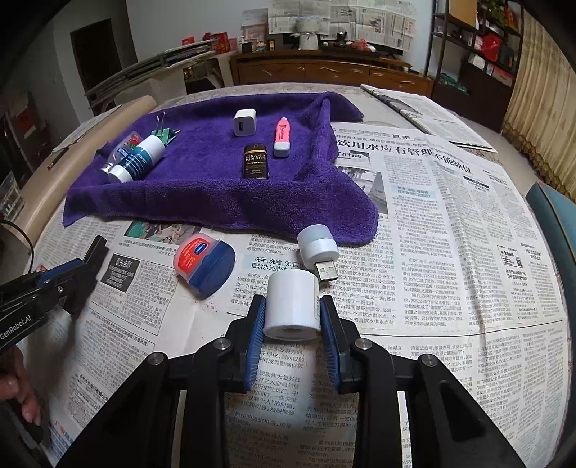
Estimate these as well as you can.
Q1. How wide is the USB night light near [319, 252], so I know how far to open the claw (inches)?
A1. 0.9 in.

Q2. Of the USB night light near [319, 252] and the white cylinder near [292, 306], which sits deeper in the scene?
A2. The USB night light.

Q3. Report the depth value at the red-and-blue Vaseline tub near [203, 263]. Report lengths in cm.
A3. 12.7 cm.

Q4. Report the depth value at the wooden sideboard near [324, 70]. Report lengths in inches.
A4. 57.2 in.

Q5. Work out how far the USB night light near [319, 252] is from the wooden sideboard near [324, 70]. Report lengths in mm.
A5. 2022 mm.

